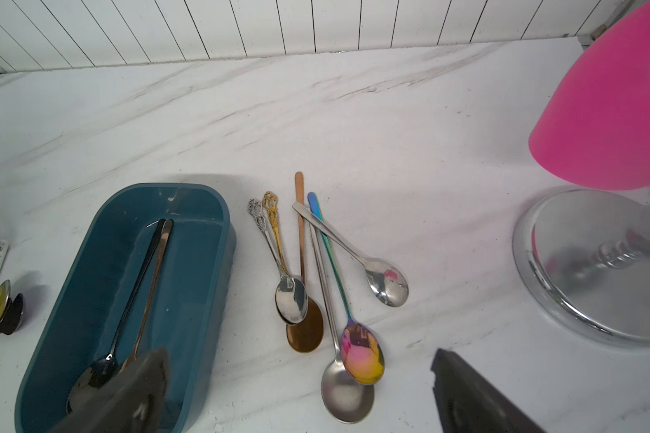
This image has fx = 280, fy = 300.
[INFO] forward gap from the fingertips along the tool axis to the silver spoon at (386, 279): 17.8 cm
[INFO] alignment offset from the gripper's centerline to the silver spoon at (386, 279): Right: 9.3 cm, then down: 11.4 cm
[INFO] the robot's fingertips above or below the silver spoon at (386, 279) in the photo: Below
